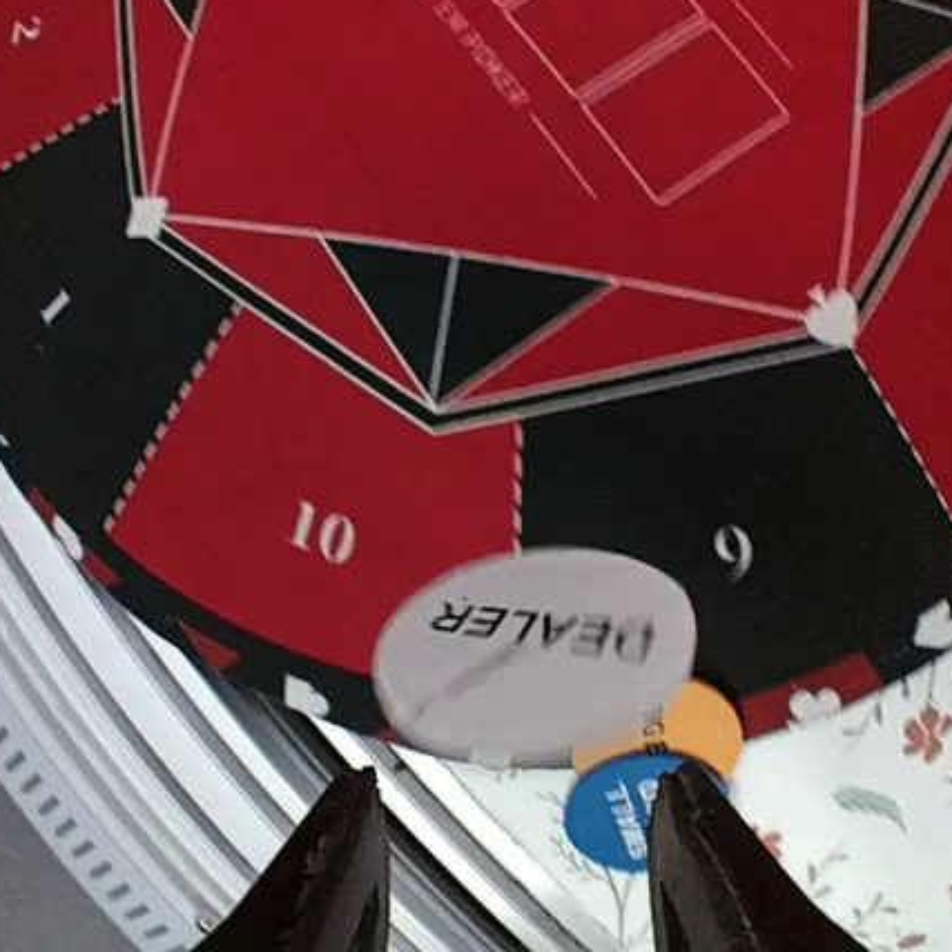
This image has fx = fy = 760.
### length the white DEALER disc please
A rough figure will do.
90 mm

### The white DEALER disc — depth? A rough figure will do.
201 mm

